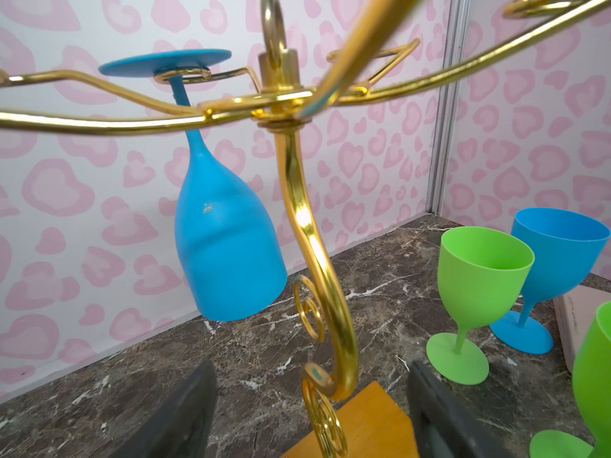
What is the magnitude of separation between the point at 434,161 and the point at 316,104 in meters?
0.76

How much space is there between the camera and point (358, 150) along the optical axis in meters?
0.58

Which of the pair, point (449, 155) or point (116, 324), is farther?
point (449, 155)

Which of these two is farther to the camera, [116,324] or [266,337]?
[116,324]

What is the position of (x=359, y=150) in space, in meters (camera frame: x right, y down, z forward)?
(0.124, -0.166, 0.583)

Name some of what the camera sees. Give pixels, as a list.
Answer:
- glass [225,237]

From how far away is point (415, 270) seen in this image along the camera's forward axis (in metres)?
0.51

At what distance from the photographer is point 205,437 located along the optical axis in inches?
3.34

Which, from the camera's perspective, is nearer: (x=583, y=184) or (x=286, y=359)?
(x=286, y=359)

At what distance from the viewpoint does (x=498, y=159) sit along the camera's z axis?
1.995ft

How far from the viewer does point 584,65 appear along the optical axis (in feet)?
1.49

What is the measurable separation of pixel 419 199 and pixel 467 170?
0.14m

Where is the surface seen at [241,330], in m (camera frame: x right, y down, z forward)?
(-0.106, 0.157, 0.428)

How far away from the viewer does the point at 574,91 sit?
1.552 feet

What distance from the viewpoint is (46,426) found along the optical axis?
1.065ft

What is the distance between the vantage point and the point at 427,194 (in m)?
0.76

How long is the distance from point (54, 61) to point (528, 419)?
672 mm

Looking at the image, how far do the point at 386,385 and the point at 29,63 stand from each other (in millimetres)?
563
